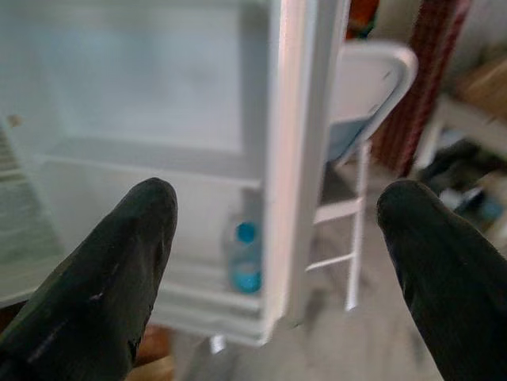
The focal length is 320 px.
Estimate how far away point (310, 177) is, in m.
0.414
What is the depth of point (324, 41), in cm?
30.9
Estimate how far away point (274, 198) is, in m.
0.361
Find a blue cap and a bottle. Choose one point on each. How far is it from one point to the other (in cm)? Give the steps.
Blue cap: pixel (245, 230), depth ~ 46.9 cm
Bottle: pixel (249, 266), depth ~ 47.4 cm
Difference across the image ~ 5.4 cm
Depth difference = 47.4 - 46.9 = 0.5 cm
Straight-line distance = sqrt(difference across the image**2 + depth difference**2) = sqrt(5.4**2 + 0.5**2) = 5.4 cm
